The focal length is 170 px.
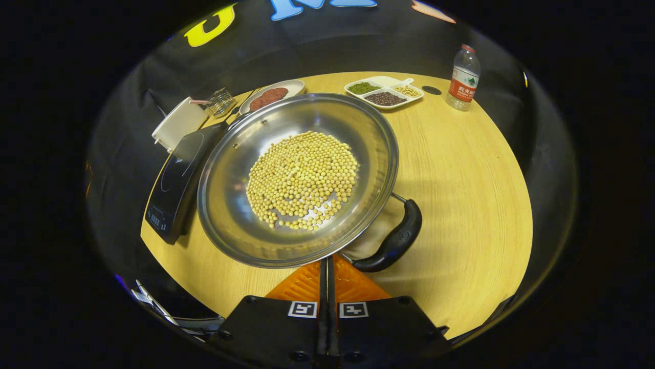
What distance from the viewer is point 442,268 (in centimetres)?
13.3

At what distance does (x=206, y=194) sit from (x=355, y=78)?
0.495 m

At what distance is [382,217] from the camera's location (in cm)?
18.3

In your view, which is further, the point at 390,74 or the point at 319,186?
the point at 390,74

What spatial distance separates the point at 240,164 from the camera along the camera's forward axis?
0.772 feet

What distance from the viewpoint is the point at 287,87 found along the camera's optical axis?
0.412m

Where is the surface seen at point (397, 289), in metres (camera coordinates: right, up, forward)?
(0.076, -0.125, 0.137)

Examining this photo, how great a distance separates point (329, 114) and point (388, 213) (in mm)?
174

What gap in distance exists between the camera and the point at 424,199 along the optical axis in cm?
18.0

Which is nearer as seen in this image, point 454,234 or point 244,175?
point 454,234

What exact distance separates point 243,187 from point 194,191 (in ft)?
0.540

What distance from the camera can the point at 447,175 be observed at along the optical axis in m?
0.187

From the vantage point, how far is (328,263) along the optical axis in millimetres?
114

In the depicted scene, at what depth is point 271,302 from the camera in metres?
0.062

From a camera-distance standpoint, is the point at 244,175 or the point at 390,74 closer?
the point at 244,175

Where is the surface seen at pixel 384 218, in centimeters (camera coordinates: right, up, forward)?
(6.5, -3.9, 18.2)

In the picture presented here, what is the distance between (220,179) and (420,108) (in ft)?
1.303

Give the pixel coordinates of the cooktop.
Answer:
(171, 189)

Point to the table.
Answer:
(460, 169)

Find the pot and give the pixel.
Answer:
(245, 216)

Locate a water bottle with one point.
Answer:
[463,76]
